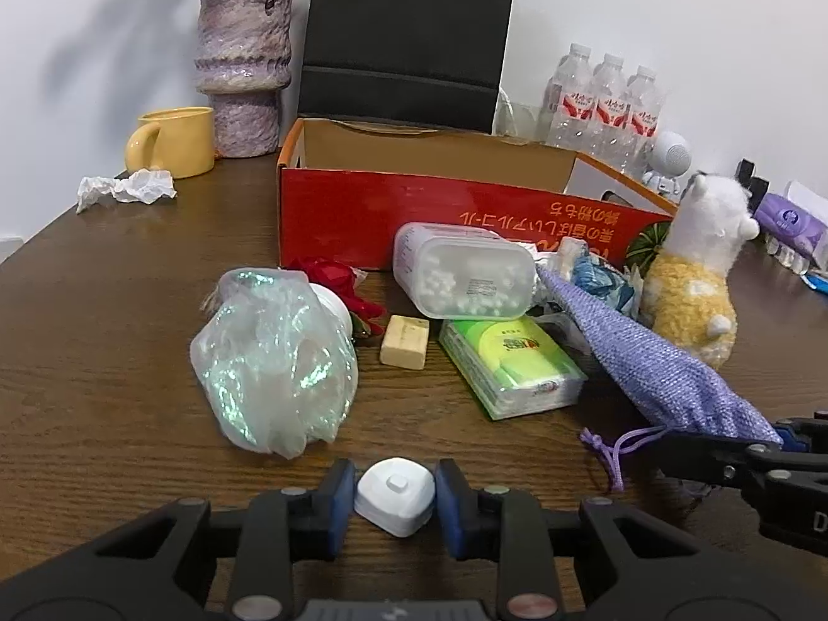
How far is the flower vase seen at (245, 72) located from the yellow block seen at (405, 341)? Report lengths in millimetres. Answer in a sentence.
The distance from the flower vase seen at (245, 72) to the yellow block seen at (405, 341) is 480 millimetres.
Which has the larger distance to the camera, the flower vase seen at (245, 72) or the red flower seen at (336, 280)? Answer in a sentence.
Between the flower vase seen at (245, 72) and the red flower seen at (336, 280), the more distant from the lens is the flower vase.
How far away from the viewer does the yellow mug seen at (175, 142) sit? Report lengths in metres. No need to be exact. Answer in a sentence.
The yellow mug seen at (175, 142) is at a depth of 0.46 metres.
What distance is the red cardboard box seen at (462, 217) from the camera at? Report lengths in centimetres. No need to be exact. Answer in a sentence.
The distance from the camera to the red cardboard box seen at (462, 217) is 30 centimetres.
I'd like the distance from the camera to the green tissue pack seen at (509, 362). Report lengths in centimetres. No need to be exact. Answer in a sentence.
From the lens, the green tissue pack seen at (509, 362) is about 22 centimetres away.
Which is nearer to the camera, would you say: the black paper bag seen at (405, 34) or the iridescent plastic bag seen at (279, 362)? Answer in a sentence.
Of the black paper bag seen at (405, 34) and the iridescent plastic bag seen at (279, 362), the camera is closer to the iridescent plastic bag.
